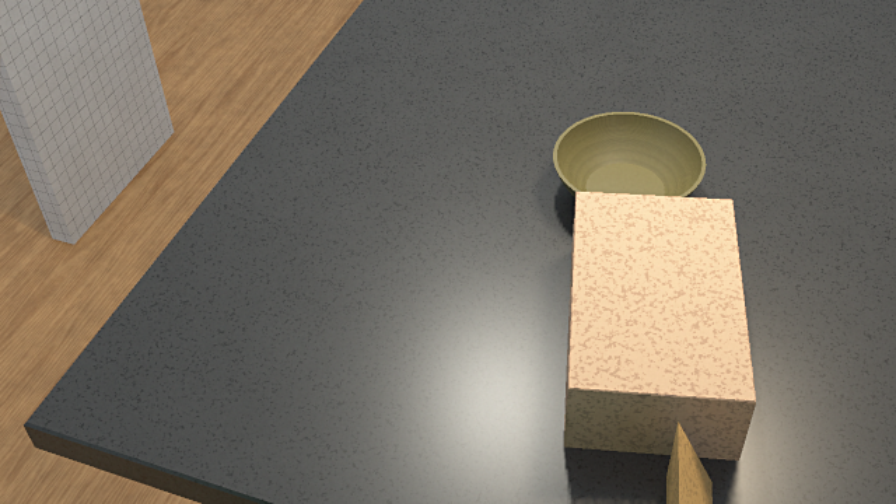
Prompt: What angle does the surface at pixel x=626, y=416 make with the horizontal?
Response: 90 deg.

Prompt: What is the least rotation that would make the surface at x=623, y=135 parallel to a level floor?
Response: 55 deg.

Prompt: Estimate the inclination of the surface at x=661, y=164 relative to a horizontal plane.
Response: 39 deg.

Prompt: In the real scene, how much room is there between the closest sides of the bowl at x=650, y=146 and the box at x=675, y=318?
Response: 1.3 centimetres.

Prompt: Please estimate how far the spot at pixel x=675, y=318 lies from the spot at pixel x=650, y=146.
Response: 23.9 centimetres.

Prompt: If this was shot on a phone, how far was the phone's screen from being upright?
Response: 45 deg.

